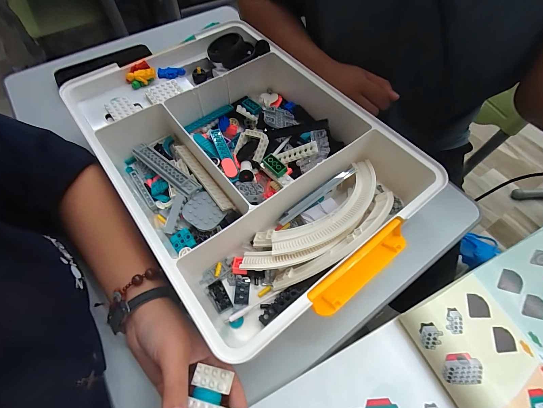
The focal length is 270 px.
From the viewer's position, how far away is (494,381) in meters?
0.24

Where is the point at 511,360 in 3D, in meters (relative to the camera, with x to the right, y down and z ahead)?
(0.232, 0.151, 0.262)

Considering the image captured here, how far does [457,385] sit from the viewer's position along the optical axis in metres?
0.25

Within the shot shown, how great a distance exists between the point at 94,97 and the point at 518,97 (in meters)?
0.62

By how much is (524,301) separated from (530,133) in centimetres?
150.1

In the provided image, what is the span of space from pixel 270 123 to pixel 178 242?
0.695 feet

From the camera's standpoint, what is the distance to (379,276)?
32.1 centimetres

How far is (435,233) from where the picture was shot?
1.154 ft

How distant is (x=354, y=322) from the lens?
299 mm

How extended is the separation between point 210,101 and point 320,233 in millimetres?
267

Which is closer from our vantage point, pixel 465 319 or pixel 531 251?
pixel 465 319

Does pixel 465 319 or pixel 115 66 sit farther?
pixel 115 66

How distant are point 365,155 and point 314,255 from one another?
0.547ft

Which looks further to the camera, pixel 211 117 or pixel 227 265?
pixel 211 117

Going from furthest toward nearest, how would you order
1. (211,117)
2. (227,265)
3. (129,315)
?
(211,117)
(227,265)
(129,315)

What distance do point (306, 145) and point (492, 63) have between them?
0.31 m

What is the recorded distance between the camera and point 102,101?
0.38 m

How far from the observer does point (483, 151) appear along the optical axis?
2.257ft

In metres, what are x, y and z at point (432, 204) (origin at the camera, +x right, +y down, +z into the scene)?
(0.215, 0.000, 0.360)

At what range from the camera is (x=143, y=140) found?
38.7 cm

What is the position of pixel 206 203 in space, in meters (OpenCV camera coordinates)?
(-0.080, -0.001, 0.330)

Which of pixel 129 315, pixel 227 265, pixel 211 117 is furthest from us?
pixel 211 117

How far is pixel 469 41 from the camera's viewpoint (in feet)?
1.33
